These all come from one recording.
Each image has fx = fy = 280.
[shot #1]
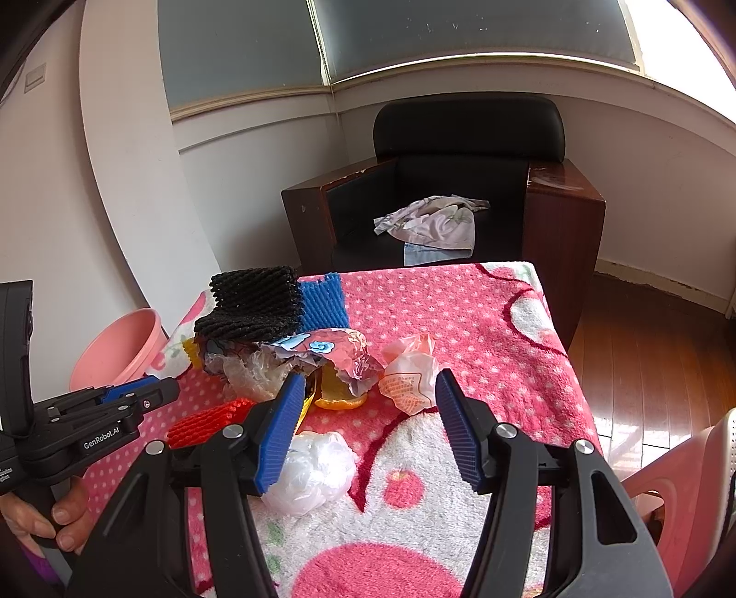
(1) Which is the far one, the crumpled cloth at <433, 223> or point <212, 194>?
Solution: point <212, 194>
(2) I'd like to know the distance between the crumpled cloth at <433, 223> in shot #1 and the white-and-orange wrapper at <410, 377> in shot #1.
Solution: about 668mm
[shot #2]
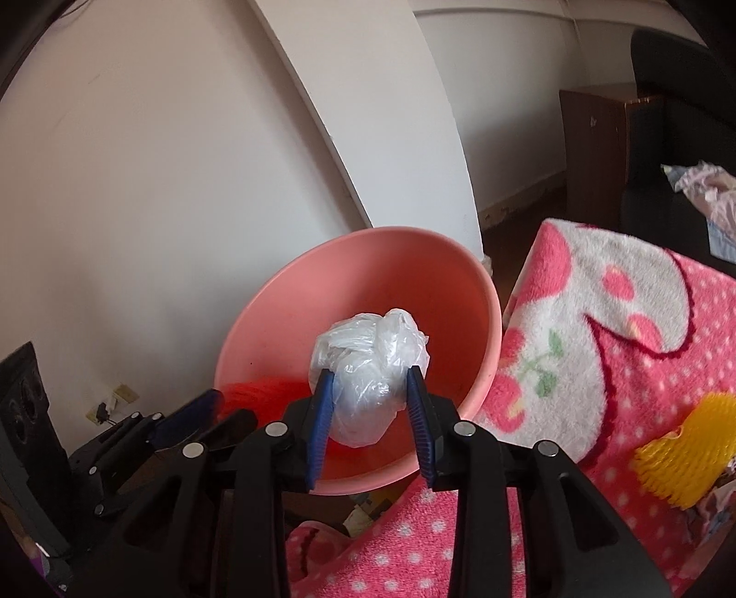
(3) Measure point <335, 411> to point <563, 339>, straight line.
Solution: about 147mm
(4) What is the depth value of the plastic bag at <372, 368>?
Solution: about 114mm
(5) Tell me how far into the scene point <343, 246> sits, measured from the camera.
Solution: about 274mm
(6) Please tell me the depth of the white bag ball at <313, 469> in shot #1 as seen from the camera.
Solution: about 141mm
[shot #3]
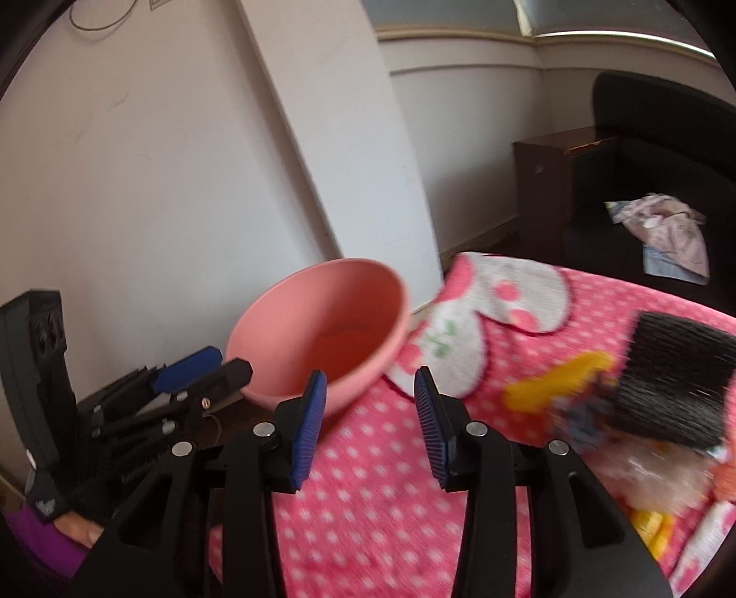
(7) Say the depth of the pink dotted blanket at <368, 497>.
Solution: about 170mm
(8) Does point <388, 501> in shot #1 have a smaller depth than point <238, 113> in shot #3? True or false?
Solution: true
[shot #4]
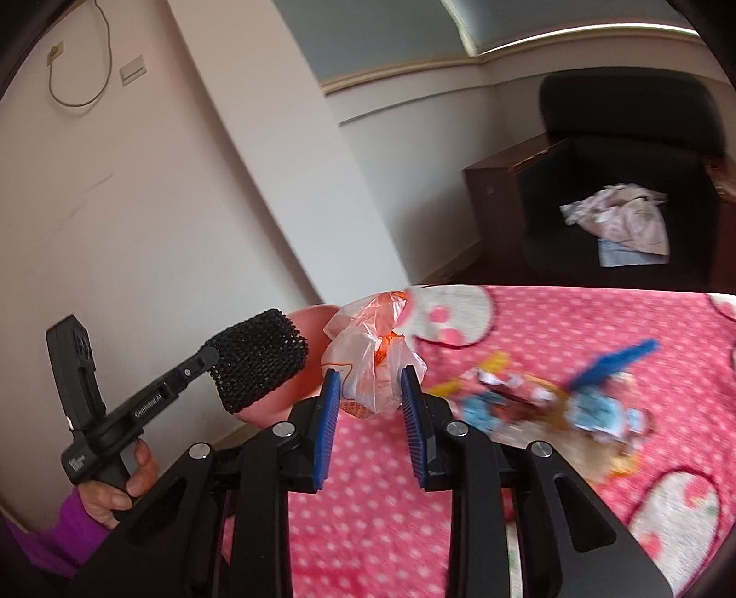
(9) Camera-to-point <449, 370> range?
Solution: about 291mm
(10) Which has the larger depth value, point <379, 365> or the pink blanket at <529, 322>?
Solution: the pink blanket at <529, 322>
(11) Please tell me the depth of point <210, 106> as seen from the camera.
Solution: about 578mm
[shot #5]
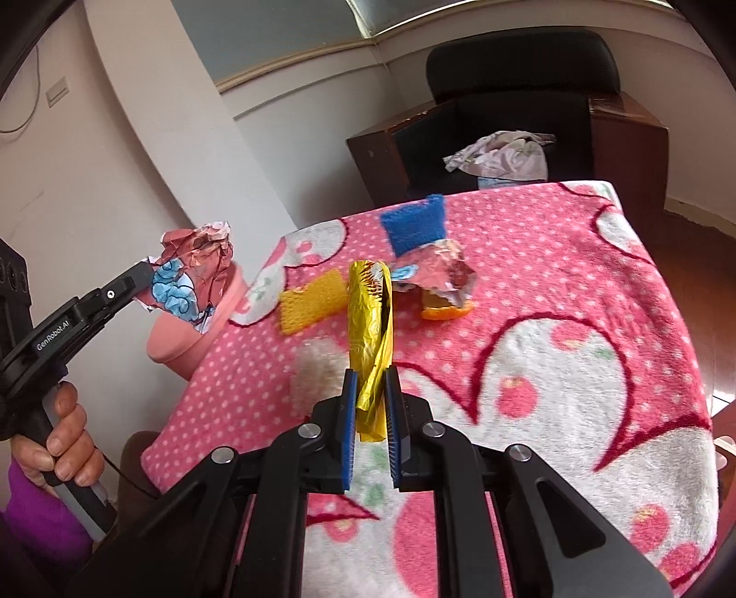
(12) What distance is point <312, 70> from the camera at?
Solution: about 923mm
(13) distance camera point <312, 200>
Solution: about 1197mm
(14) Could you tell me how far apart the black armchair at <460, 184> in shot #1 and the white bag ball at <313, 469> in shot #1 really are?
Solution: about 1066mm
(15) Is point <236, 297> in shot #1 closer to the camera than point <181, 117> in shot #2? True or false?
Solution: true
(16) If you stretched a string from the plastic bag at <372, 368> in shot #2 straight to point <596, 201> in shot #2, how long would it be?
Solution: about 745mm
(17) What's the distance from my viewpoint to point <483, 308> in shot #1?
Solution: about 303mm
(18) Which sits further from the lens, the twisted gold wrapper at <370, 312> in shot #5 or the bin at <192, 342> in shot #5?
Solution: the bin
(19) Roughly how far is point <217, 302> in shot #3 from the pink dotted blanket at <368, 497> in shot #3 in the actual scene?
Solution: about 779mm
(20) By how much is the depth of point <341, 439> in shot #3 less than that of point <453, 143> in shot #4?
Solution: 892mm
